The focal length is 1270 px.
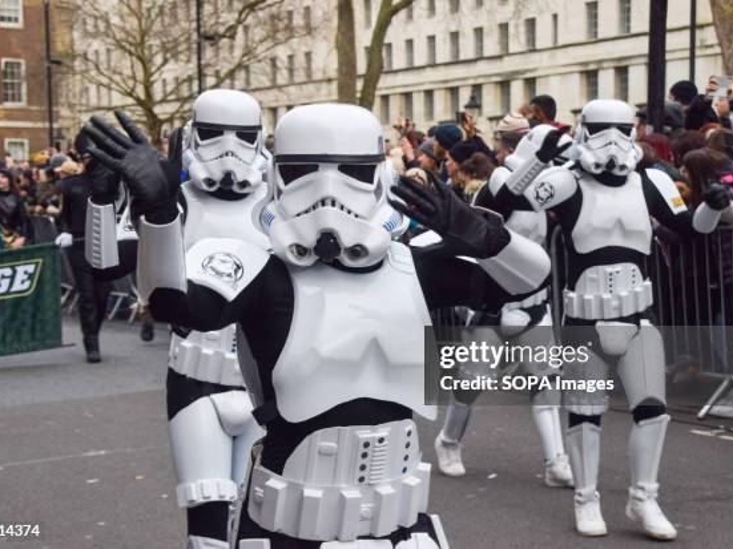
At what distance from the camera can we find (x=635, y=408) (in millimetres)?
6270

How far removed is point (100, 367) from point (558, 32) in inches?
1887

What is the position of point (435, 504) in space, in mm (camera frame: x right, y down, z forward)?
(379, 1262, 6978)

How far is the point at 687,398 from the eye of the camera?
9671 mm

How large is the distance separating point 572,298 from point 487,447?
2.17 m

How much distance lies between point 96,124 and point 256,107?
1.91m

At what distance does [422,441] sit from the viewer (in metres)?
8.56

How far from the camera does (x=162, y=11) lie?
34498mm

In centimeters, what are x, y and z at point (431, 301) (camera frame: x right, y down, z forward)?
(19, 8, 376)

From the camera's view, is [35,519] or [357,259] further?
[35,519]

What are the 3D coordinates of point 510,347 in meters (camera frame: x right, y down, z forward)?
(0.91, 0.46, 8.03)

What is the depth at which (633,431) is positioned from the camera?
6.29m

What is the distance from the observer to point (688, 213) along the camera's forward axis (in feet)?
21.1

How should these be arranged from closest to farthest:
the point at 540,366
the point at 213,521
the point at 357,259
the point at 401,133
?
1. the point at 357,259
2. the point at 213,521
3. the point at 540,366
4. the point at 401,133

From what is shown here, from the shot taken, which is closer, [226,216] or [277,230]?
[277,230]

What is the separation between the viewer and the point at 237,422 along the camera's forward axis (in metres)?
4.81

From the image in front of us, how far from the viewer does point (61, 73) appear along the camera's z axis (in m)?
37.5

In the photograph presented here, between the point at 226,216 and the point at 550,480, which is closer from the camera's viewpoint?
the point at 226,216

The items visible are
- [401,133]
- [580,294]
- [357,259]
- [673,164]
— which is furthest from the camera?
[401,133]

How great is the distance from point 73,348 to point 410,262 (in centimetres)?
1030

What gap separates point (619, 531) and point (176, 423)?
263 cm

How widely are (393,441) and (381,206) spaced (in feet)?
2.17

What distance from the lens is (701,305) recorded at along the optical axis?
945 centimetres
